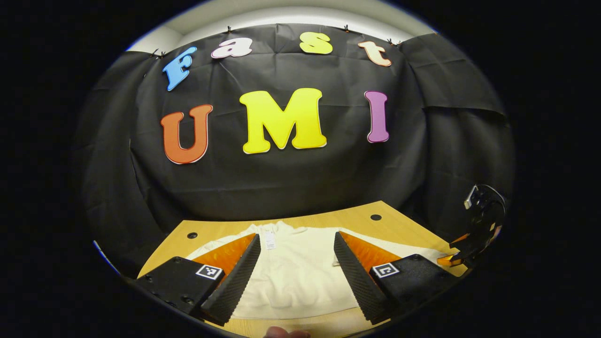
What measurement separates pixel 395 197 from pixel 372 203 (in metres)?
0.180

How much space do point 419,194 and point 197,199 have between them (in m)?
1.201

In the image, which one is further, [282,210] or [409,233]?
[282,210]

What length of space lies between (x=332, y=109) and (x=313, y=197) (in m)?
0.437

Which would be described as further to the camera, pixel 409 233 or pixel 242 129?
pixel 242 129

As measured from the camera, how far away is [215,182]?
1.884 ft

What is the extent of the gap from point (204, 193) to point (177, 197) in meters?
0.186

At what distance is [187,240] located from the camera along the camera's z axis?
0.423 metres

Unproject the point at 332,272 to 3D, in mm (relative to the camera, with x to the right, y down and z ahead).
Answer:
(85, 290, 298)

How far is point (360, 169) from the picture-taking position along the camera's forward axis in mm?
643

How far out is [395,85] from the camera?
1.788ft

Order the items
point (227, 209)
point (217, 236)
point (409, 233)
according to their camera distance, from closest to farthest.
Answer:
point (409, 233) → point (217, 236) → point (227, 209)

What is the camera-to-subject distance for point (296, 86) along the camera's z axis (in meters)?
0.521

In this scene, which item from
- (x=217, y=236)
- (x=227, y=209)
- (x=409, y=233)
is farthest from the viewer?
(x=227, y=209)

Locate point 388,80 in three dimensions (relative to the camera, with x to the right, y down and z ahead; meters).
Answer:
(0.464, -0.546, 0.540)

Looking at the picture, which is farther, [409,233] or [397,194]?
[397,194]

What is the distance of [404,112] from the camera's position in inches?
23.41

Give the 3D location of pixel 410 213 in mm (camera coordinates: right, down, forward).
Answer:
(705, 295, 733)

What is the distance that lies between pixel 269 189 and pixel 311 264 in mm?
373

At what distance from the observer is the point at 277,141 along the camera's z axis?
56.0 cm

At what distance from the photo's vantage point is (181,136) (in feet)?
1.668

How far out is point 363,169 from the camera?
25.40 inches

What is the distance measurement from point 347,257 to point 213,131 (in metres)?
0.643
